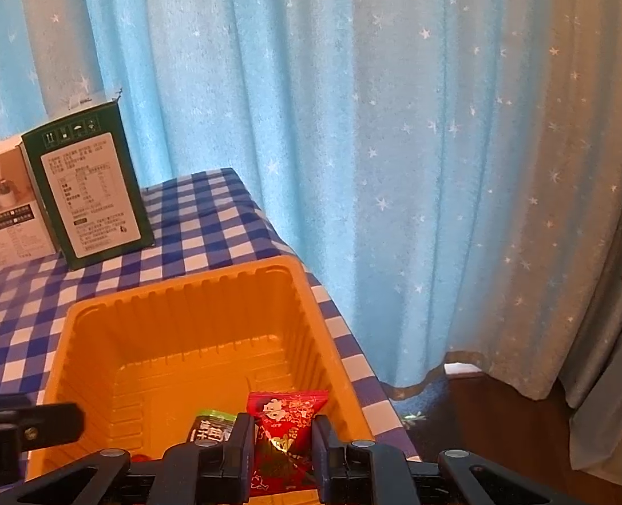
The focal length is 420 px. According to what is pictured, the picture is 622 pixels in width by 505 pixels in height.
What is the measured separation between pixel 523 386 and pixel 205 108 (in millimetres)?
1161

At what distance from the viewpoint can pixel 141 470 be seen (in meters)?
0.077

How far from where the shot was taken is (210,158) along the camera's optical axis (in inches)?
31.71

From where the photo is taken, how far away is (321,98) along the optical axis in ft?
2.561

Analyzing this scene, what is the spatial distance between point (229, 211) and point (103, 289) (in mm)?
221

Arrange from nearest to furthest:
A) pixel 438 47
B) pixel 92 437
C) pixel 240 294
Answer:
pixel 92 437, pixel 240 294, pixel 438 47

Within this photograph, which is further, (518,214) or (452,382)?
(452,382)

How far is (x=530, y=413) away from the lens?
1.137 meters

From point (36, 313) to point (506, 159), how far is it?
94.0 cm

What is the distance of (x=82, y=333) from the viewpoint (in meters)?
0.334

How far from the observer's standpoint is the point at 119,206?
1.689 feet

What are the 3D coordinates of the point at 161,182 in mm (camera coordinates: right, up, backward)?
(-296, 148, -821)

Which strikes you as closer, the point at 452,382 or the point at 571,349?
the point at 571,349

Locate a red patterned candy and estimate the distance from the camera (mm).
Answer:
(286,430), 127 mm

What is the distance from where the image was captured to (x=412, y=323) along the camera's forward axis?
103.5 centimetres

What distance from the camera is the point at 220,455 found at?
90 mm

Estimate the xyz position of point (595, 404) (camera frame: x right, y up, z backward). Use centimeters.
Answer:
(81.6, -38.4, -95.9)

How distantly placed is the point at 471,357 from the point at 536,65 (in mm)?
875
